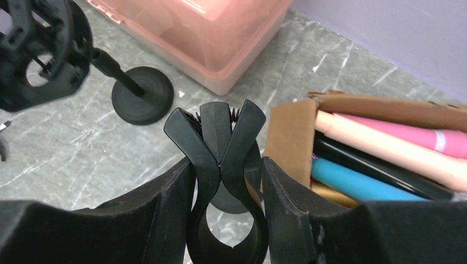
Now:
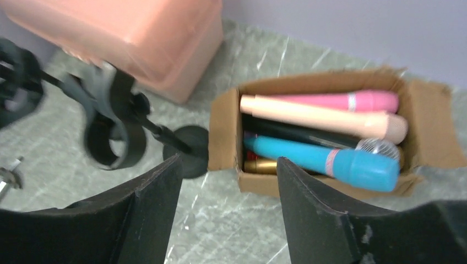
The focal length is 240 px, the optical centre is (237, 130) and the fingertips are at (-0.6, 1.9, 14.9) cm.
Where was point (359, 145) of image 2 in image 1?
[456, 199]
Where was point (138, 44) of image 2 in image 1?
[212, 20]
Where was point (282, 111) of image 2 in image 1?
[365, 138]
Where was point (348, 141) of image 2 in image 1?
[434, 188]
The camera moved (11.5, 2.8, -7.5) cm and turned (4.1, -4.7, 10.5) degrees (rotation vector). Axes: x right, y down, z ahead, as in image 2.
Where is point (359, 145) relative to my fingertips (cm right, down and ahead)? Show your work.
Same point in image 1: (456, 199)
Lens distortion: small
Without the rotation = (456, 199) rotated by (-4.1, 4.7, -10.5) degrees = (512, 177)
Disparity in x = 512 − 359 = 153 px
Pixels from centre = 512 − 237 = 275 px
Depth = (focal length × move right − pixels from centre × move ahead) / disparity = (240 × 11.5 − 275 × (-7.5)) / 153 = (2760 − (-2062.5)) / 153 = 4822.5 / 153 = 31.5 cm
Right of the camera ≈ 16.2 cm
Down from the camera ≈ 1.9 cm
From the fingertips = (right, down, depth) − fingertips = (16.2, 1.9, 31.5) − (-0.6, 1.9, 14.9) = (16.8, 0.0, 16.6) cm
Between the fingers? no
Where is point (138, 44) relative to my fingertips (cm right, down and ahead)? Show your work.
Same point in image 1: (212, 20)
Lens distortion: small
Without the rotation = (212, 20) rotated by (-4.1, 4.7, -10.5) degrees = (215, 45)
Disparity in x = 215 − 138 = 77 px
Pixels from centre = 215 − 237 = -22 px
Depth = (focal length × move right − pixels from centre × move ahead) / disparity = (240 × 11.5 − (-22) × (-7.5)) / 77 = (2760 − 165) / 77 = 2595 / 77 = 33.7 cm
Right of the camera ≈ -14.1 cm
Down from the camera ≈ -12.3 cm
From the fingertips = (right, down, depth) − fingertips = (-14.1, -12.3, 33.7) − (-0.6, 1.9, 14.9) = (-13.5, -14.2, 18.8) cm
Between the fingers? no
